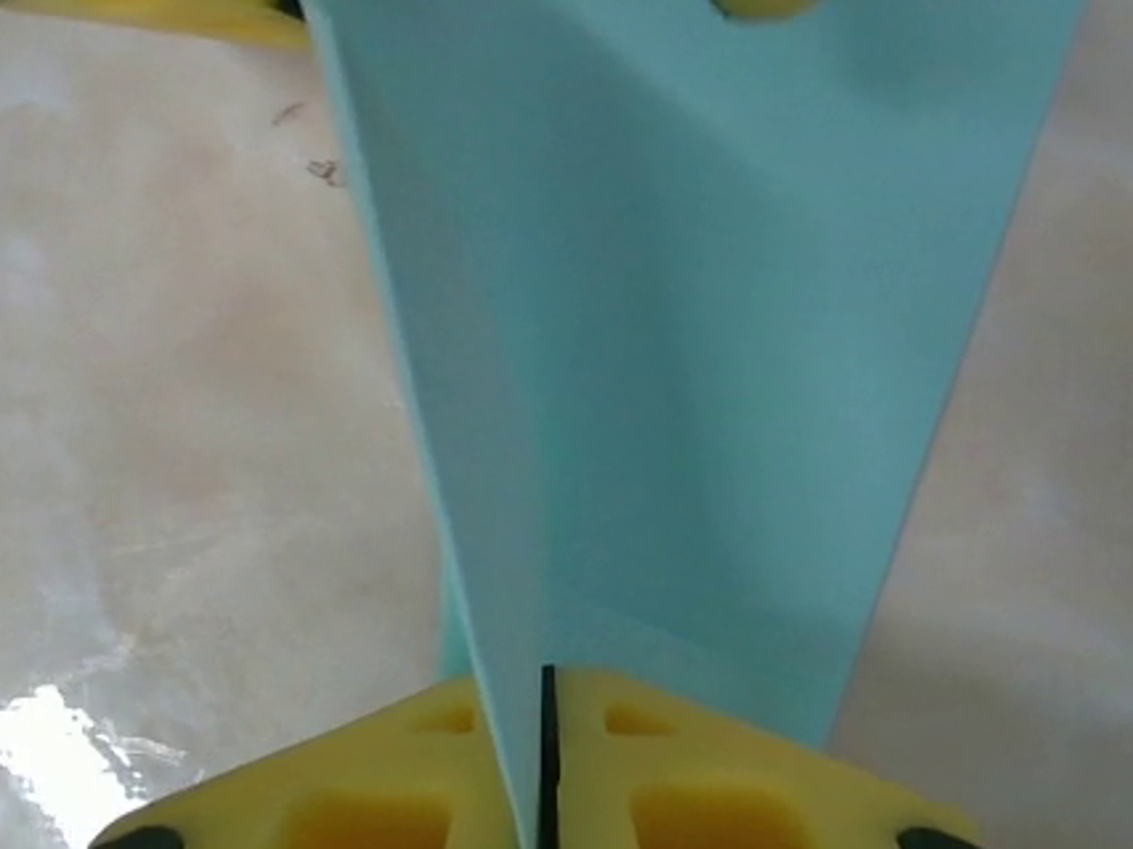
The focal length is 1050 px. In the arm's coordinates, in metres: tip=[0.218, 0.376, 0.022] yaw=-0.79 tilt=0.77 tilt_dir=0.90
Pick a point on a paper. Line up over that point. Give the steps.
Paper: at (683, 245)
Where the gripper would land: (558, 712)
Offset right in the image ≈ 0.015 m
Offset up in the image ≈ 0.049 m
Image right, in the arm's axes = (cos(yaw), sin(yaw)) = (cos(-0.79), sin(-0.79)) = (0.704, -0.710)
Image up, in the arm's axes = (-sin(yaw), cos(yaw)) = (0.710, 0.704)
Move = offset right × image right + offset up × image up = 0.015 × (0.704, -0.710) + 0.049 × (0.710, 0.704) = (0.045, 0.024) m
New position = tip + move = (0.218, 0.376) + (0.045, 0.024) = (0.263, 0.400) m
Length of the move = √(0.045² + 0.024²) = 0.051 m
Already lined up (within 0.02 m)? 0.051 ≥ 0.02, so no
